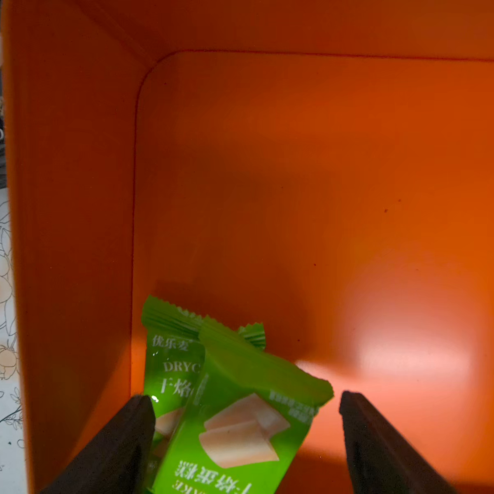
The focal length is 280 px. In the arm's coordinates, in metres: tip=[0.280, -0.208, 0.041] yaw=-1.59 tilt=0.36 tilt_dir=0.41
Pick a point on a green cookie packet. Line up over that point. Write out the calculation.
Green cookie packet: at (254, 404)
Spot straight below the gripper: (242, 406)
Gap right in the image ≈ 0.005 m
Gap up in the image ≈ 0.003 m
Image right, in the arm's axes = (cos(yaw), sin(yaw)) = (cos(-1.59), sin(-1.59)) = (-0.019, -1.000)
Image up, in the arm's axes = (-sin(yaw), cos(yaw)) = (1.000, -0.019)
Move = gap right · image right + gap up · image up = 0.005 · (-0.019, -1.000) + 0.003 · (1.000, -0.019) = (0.003, -0.005) m
Target = tip + move = (0.280, -0.208) + (0.003, -0.005) = (0.283, -0.213) m
Distance to move = √(0.003² + (-0.005)²) = 0.006 m
Lined up to begin with (within 0.02 m)? 0.006 < 0.02, so yes
